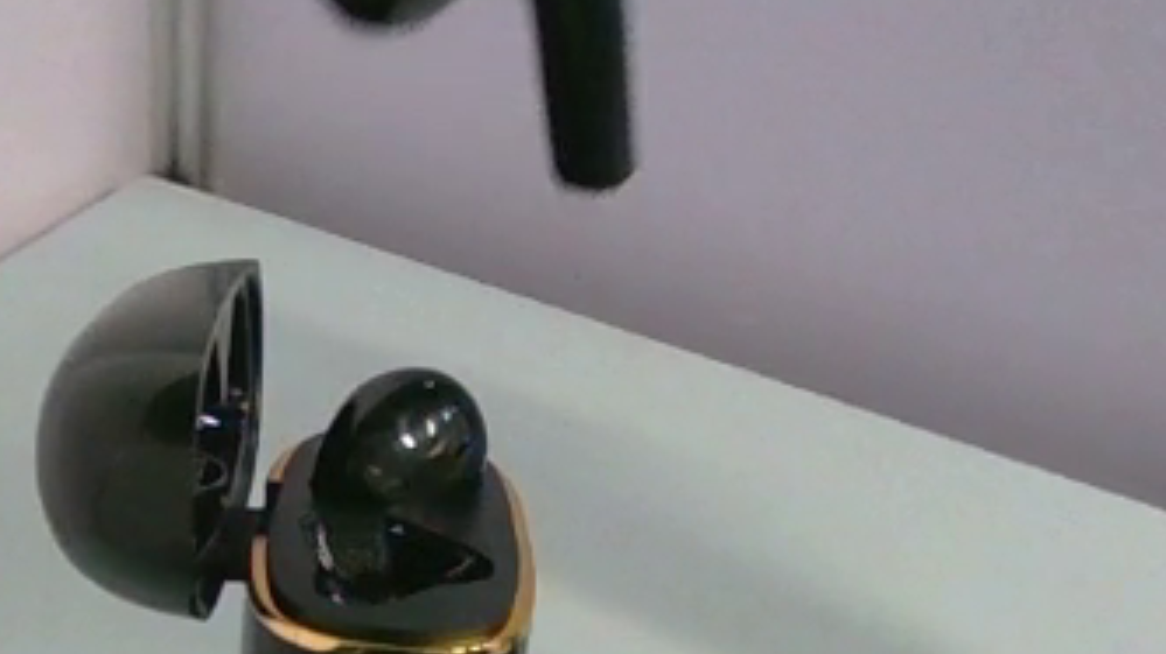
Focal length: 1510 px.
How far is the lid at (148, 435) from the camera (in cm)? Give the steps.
Real size ≈ 1.6 cm
Edge pixels: (39, 429), (252, 442)
Size in pixels = √((252 − 39)² + (442 − 429)²) = 213 px
Depth = focal length × real size / size in pixels = 1510 × 1.6 / 213 = 11.3 cm
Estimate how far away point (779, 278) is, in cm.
84.6
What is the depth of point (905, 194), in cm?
79.0
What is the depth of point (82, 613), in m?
0.621
